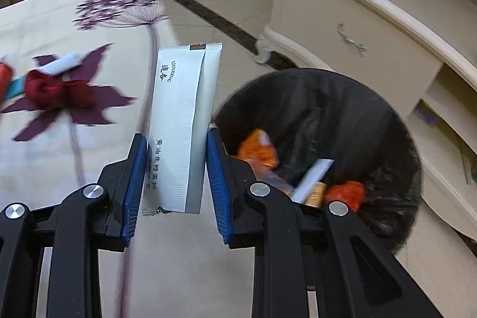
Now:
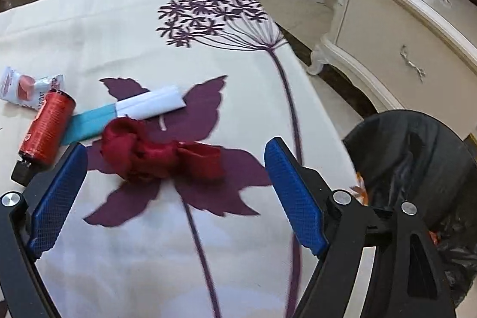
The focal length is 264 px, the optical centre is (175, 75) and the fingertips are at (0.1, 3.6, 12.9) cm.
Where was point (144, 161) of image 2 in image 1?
[46, 95]
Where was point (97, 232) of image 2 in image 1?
[19, 146]
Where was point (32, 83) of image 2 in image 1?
out of view
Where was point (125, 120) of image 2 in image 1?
[35, 71]
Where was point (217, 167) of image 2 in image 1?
[87, 93]
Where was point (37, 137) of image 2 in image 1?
out of view
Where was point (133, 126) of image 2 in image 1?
[41, 75]
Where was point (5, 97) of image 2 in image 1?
out of view
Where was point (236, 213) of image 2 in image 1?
[101, 123]
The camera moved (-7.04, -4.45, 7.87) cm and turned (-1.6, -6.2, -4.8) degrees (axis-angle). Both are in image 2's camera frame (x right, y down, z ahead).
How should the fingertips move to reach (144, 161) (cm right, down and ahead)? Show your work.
Same point in image 1: (46, 95)
Lens distortion: noticeable, but triangulation still works here
Without the rotation = (46, 95) rotated by (1.6, 6.2, 4.8) degrees = (79, 78)
Disparity in y = 78 - 161 = -83 px
Pixels from centre = 78 - 75 = 3 px
Depth = (focal length * move down - pixels from centre * move ahead) / disparity = (264 * (-4.45) - 3 * 7.87) / (-83) = (-1174.8 - 23.61) / (-83) = -1198.41 / (-83) = 14.4 cm
Right of the camera = (x - centre x) * depth / focal length = (144 - 175) * 14.4 / 264 = -1.7 cm
Down from the camera = (y - centre y) * depth / focal length = (161 - 75) * 14.4 / 264 = 4.7 cm
Offset = (right, down, depth) - fingertips = (-1.7, 4.7, 14.4) - (0.1, 3.6, 12.9) = (-1.8, 1.1, 1.5) cm
Between the fingers? maybe
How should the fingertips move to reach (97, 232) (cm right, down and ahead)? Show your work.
Same point in image 1: (19, 146)
Lens distortion: too large to triangulate
Depth by eye: about 12.5 cm
Right of the camera: about -4.4 cm
Down from the camera: about 8.8 cm
Offset = (right, down, depth) - fingertips = (-4.4, 8.8, 12.5) - (0.1, 3.6, 12.9) = (-4.5, 5.2, -0.4) cm
Between the fingers? no
